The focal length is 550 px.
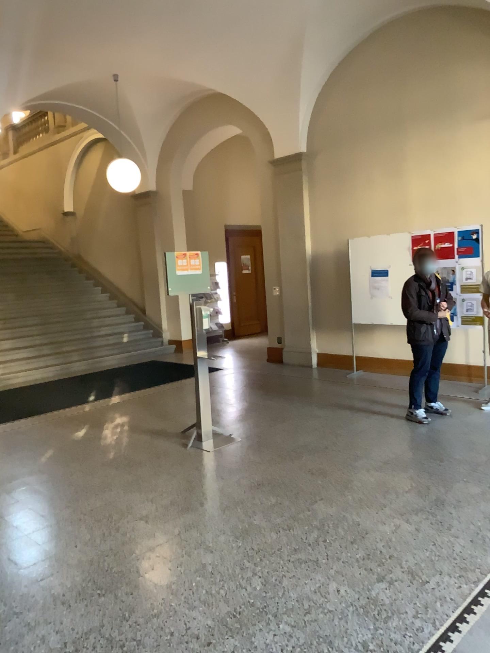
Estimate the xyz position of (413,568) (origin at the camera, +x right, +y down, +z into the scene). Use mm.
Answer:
(876, 1290, 2818)

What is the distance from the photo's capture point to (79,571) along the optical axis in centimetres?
298

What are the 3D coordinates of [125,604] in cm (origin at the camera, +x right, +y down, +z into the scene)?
(-58, 140, 267)

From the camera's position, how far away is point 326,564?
292cm

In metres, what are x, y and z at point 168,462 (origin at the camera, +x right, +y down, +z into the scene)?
(-0.64, 1.20, 4.61)

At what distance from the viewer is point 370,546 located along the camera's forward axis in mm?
3070

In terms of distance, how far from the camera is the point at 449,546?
3020 mm

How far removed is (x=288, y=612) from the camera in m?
2.54

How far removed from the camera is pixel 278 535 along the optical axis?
3252 millimetres

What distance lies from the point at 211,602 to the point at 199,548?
1.71ft

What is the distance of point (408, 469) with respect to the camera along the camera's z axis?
13.5 ft

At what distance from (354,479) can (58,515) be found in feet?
6.88

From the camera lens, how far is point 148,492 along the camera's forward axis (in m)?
4.00

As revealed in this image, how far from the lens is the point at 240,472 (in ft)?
14.0
